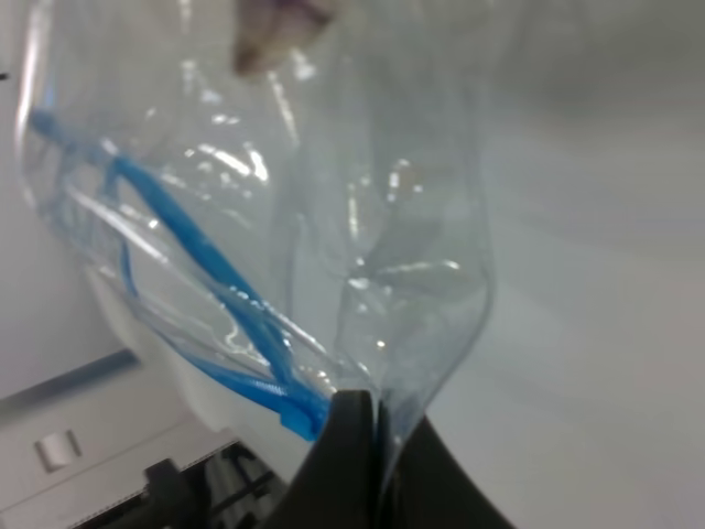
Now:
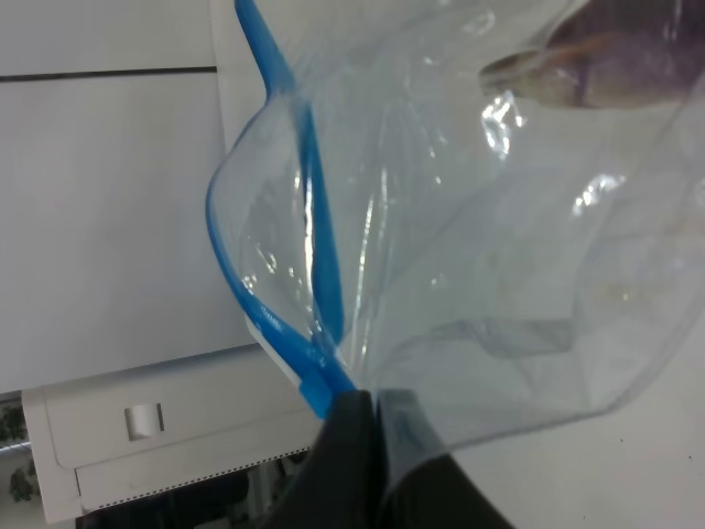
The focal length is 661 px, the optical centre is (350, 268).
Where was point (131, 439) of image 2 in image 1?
[49, 471]
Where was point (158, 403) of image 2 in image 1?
[67, 431]
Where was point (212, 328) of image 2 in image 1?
[81, 339]
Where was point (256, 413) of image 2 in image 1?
[175, 415]
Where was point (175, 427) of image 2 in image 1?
[93, 448]
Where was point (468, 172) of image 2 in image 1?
[175, 111]
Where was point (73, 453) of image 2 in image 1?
out of view
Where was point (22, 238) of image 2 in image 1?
out of view
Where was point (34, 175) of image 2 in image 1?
out of view
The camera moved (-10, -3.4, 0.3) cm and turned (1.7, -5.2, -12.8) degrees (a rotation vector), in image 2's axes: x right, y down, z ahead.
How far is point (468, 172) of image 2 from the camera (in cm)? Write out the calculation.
Match in image 1: (175, 111)
Lens distortion: small
With the camera's turn undone = (175, 111) rotated by (-1.7, 5.2, 12.8) degrees = (274, 107)
Parallax in x = 274 - 468 = -194 px
Pixels from centre = 274 - 350 = -76 px
Depth = (focal length · move right - pixels from centre · move ahead) / parallax = (661 · (-10) - (-76) · 0.3) / (-194) = (-6610 - (-22.8)) / (-194) = -6587.2 / (-194) = 34.0 cm
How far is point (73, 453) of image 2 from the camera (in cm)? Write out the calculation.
Match in image 1: out of view, so can't triangulate
Depth ≈ 125.5 cm
